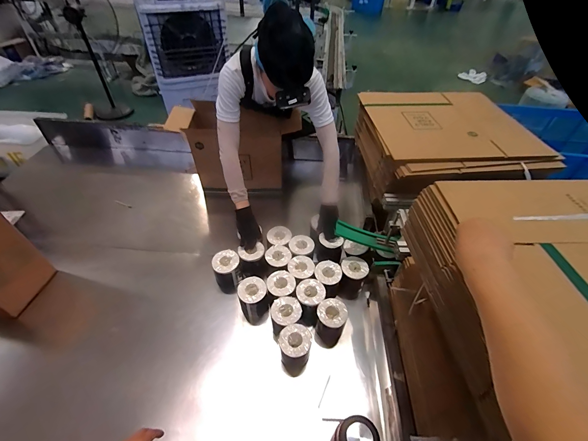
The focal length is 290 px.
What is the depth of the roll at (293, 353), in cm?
88.6
